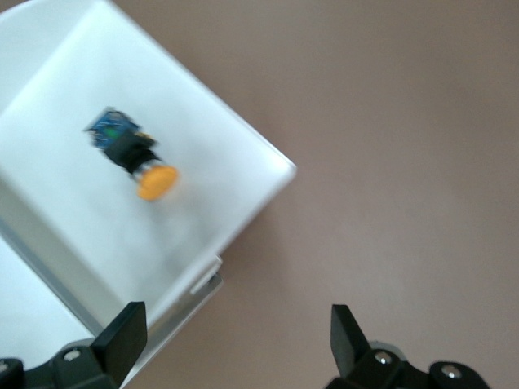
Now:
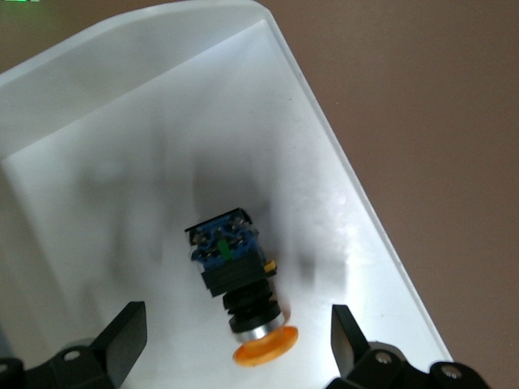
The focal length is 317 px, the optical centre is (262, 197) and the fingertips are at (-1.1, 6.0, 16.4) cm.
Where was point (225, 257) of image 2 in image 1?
[114, 137]
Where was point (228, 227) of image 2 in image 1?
[108, 119]
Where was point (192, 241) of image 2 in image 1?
[91, 136]
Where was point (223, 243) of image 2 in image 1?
[108, 130]
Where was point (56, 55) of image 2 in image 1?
out of view
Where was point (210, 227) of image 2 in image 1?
[97, 123]
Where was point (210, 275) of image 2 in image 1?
[109, 150]
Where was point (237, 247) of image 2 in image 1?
[117, 129]
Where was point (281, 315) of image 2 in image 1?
[159, 160]
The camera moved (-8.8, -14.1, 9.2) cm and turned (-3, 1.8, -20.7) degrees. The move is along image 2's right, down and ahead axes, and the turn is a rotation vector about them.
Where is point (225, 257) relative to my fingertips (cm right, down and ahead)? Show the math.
Match in image 1: (114, 137)
Lens distortion: small
Corrected for the turn = (114, 137) rotated by (3, -1.8, 20.7) degrees = (134, 67)
Shift in y = 67 − 257 = -190 px
Pixels from centre = 67 − 197 = -130 px
Depth = (focal length × move down − pixels from centre × move ahead) ÷ shift = (317 × (-14.1) − (-130) × 9.2) ÷ (-190) = (-4469.7 − (-1196)) ÷ (-190) = -3273.7 ÷ (-190) = 17.2 cm
Right of the camera = (x − centre x) × depth ÷ focal length = (225 − 262) × 17.2 ÷ 317 = -2.0 cm
Down from the camera = (y − centre y) × depth ÷ focal length = (257 − 197) × 17.2 ÷ 317 = 3.3 cm
From the fingertips = (right, down, depth) − fingertips = (-2.0, 3.3, 17.2) − (-1.1, 6.0, 16.4) = (-0.9, -2.7, 0.8) cm
Would the fingertips close on that exact spot? no
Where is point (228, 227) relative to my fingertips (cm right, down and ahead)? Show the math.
Match in image 1: (108, 119)
Lens distortion: small
Corrected for the turn = (108, 119) rotated by (3, -1.8, 20.7) degrees = (135, 47)
Shift in y = 47 − 227 = -180 px
Pixels from centre = 47 − 197 = -150 px
Depth = (focal length × move down − pixels from centre × move ahead) ÷ shift = (317 × (-14.1) − (-150) × 9.2) ÷ (-180) = (-4469.7 − (-1380)) ÷ (-180) = -3089.7 ÷ (-180) = 17.2 cm
Right of the camera = (x − centre x) × depth ÷ focal length = (228 − 262) × 17.2 ÷ 317 = -1.8 cm
Down from the camera = (y − centre y) × depth ÷ focal length = (227 − 197) × 17.2 ÷ 317 = 1.6 cm
From the fingertips = (right, down, depth) − fingertips = (-1.8, 1.6, 17.2) − (-1.1, 6.0, 16.4) = (-0.7, -4.4, 0.8) cm
Would the fingertips close on that exact spot? no
